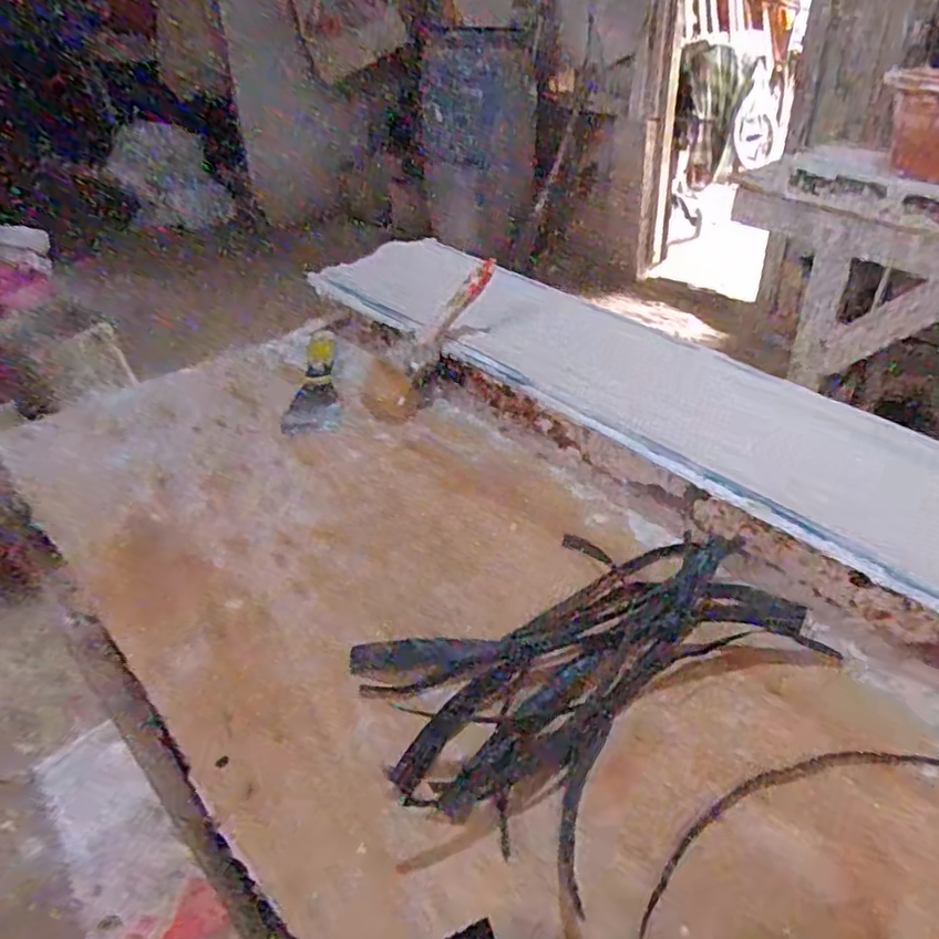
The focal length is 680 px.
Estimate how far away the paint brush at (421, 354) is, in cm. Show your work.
Opposite edges: (480, 260), (392, 422)
Real span across the line of sight ~ 19.8 cm
Apparent span = sqrt((480 - 392)**2 + (422 - 260)**2) = 184 px
Depth = focal length * real span / apparent span = 680 * 19.8 / 184 = 73.2 cm
